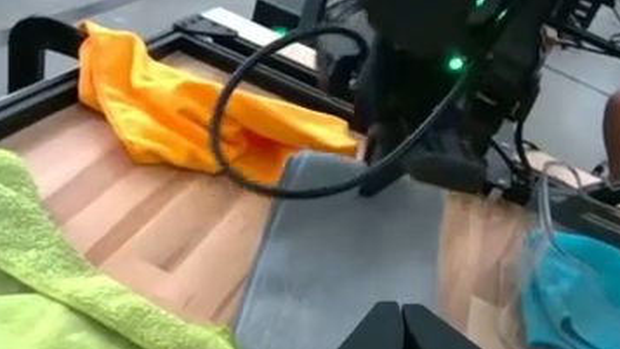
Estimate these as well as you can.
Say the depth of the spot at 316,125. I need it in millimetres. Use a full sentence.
In this image, the depth of the spot at 316,125 is roughly 540 millimetres.
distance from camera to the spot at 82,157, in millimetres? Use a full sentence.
In camera coordinates, the spot at 82,157 has a depth of 483 millimetres.
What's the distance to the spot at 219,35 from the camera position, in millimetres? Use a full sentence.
The z-distance from the camera to the spot at 219,35 is 724 millimetres.
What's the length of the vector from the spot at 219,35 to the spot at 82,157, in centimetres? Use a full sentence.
The 3D distance between the spot at 219,35 and the spot at 82,157 comes to 30 centimetres.
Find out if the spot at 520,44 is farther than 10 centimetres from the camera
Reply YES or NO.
YES
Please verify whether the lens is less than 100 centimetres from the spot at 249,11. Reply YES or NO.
NO
